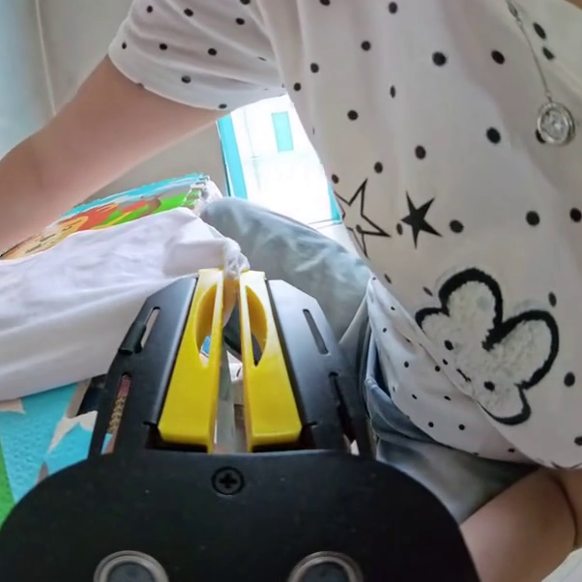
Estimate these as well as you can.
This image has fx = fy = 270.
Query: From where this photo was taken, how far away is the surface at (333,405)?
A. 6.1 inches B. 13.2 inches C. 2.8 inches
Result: C. 2.8 inches
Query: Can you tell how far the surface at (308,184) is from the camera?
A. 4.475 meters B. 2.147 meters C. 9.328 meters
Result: B. 2.147 meters
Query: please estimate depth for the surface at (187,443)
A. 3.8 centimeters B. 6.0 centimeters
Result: B. 6.0 centimeters
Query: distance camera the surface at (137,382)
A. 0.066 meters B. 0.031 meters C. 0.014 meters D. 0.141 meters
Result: A. 0.066 meters
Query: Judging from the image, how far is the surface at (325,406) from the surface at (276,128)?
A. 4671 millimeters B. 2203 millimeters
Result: B. 2203 millimeters
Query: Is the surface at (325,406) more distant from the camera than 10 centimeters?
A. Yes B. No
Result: B. No
